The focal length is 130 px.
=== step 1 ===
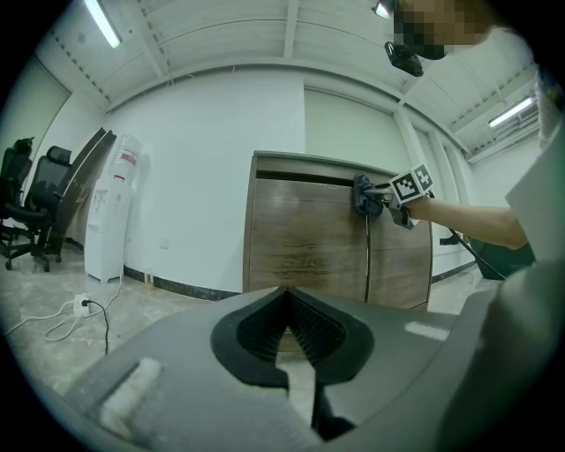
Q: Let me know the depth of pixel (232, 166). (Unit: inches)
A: 36.3 inches.
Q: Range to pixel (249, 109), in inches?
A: 39.9 inches.
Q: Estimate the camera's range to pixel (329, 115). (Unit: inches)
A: 50.3 inches.
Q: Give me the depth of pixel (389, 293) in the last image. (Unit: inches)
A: 14.3 inches.
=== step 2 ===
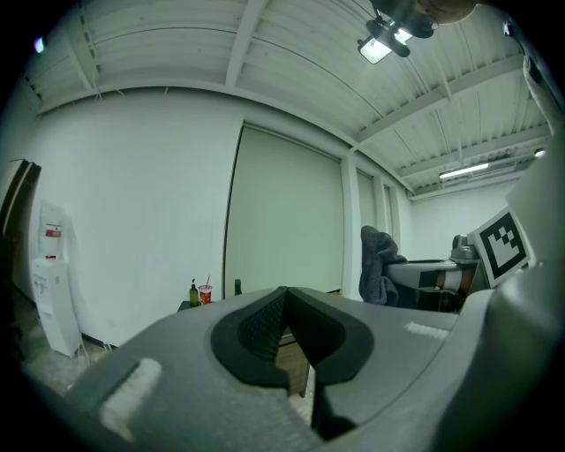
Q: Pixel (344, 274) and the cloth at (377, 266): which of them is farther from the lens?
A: Pixel (344, 274).
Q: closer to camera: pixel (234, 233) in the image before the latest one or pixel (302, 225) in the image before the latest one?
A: Pixel (302, 225) in the image before the latest one.
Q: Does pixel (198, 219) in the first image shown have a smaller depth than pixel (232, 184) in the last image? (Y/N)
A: Y.
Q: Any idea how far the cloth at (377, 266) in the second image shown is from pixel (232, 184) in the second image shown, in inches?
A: 51.0 inches.
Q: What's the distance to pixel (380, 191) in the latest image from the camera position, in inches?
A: 85.2 inches.
